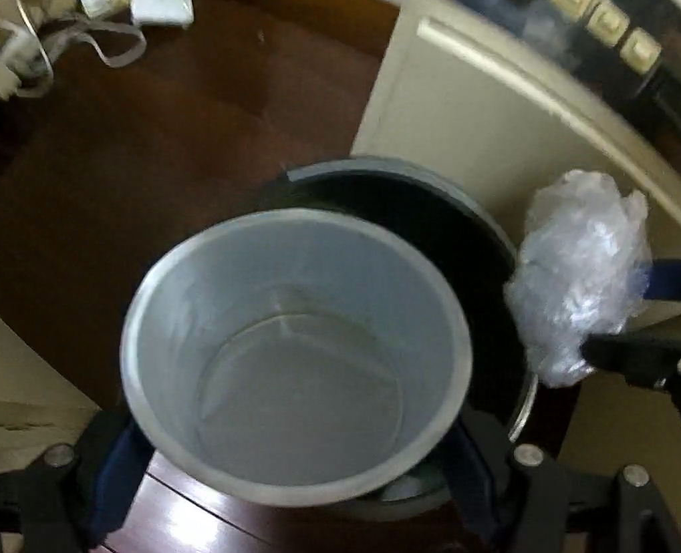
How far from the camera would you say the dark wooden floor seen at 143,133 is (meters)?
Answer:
Around 0.523 metres.
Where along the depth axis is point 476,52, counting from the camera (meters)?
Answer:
Around 0.279 metres.
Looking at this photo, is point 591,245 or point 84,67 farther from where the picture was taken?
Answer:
Point 84,67.
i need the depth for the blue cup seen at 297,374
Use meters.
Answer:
Around 0.125 metres.
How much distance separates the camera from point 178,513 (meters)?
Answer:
Around 0.385 metres.
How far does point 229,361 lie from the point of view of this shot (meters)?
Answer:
Around 0.126 metres.
